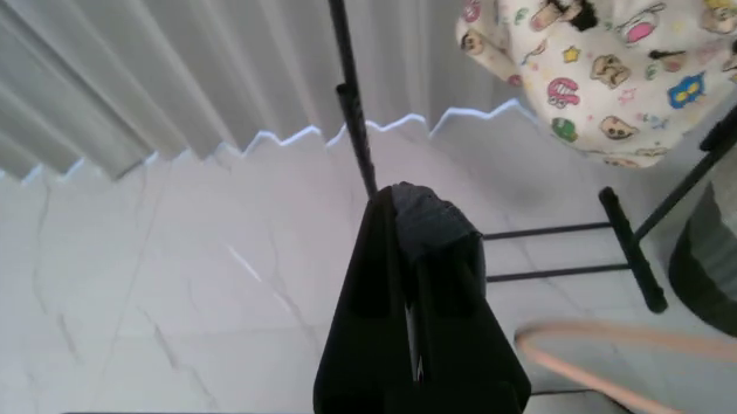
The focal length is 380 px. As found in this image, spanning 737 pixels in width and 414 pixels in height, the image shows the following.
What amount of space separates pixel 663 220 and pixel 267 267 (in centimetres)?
128.3

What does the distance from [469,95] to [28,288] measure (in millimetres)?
1816

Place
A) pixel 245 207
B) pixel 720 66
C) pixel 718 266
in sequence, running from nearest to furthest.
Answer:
pixel 720 66, pixel 718 266, pixel 245 207

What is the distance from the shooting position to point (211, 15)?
1.141 meters

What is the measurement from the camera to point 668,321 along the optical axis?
1.032 meters

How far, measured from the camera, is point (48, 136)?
1492 mm

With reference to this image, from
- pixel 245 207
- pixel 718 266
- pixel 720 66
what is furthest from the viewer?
pixel 245 207

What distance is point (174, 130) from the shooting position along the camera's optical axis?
144.9cm

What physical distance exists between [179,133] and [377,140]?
0.774 m

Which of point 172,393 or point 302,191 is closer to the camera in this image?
point 172,393

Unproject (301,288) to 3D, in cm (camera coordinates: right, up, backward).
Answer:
(-22.1, -26.9, -123.9)

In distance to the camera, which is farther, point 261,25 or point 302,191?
point 302,191

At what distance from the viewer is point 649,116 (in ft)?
1.748

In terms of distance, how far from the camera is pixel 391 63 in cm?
133.7

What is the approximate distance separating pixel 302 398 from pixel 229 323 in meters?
0.342

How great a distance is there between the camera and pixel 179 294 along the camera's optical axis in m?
1.283

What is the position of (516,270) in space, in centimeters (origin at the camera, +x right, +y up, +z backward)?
(45.7, -19.8, -116.8)

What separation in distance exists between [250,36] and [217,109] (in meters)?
0.330

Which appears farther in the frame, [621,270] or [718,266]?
[621,270]

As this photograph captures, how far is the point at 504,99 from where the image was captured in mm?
1487

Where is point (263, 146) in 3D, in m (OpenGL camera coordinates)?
(-0.437, 0.250, -1.578)

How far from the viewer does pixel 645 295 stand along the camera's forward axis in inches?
41.88

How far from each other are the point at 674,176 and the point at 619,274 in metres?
0.425
